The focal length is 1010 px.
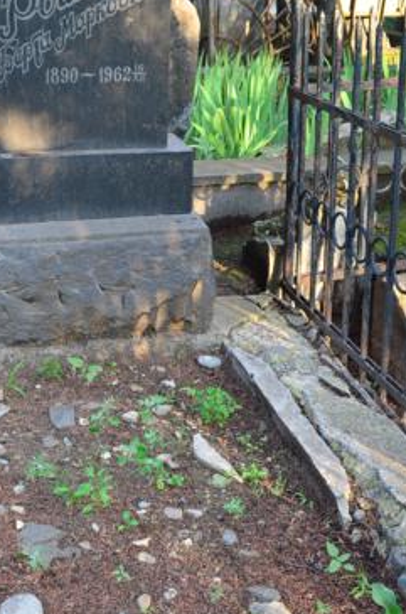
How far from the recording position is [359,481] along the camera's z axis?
3.13m

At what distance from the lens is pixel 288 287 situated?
461 cm

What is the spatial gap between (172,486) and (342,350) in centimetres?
119

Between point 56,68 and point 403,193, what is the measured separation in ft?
7.72

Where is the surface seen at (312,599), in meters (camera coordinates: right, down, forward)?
(0.30, 0.80, 2.73)

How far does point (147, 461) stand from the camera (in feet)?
10.9

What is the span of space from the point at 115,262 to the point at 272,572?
5.16 ft

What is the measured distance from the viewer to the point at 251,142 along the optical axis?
5702 mm

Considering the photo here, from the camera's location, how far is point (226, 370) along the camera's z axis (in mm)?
4014

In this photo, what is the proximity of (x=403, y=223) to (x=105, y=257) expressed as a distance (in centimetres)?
224

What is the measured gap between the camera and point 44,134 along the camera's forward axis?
4.06 m

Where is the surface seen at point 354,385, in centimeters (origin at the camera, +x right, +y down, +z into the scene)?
(56, 29, 377)

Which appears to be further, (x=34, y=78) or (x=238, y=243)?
(x=238, y=243)

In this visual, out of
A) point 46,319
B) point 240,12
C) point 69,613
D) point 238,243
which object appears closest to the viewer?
point 69,613

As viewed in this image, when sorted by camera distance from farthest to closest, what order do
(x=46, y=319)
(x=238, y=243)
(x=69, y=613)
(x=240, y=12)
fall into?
(x=240, y=12), (x=238, y=243), (x=46, y=319), (x=69, y=613)

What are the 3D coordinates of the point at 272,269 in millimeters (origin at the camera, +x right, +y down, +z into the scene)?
(322, -175, 4768)

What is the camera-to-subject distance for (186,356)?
4.12m

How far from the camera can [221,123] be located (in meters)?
5.71

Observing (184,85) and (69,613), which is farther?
(184,85)

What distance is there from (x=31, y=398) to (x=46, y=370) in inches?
7.0

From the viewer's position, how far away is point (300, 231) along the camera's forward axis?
450 centimetres

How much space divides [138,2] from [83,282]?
110 centimetres

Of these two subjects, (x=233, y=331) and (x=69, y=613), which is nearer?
(x=69, y=613)
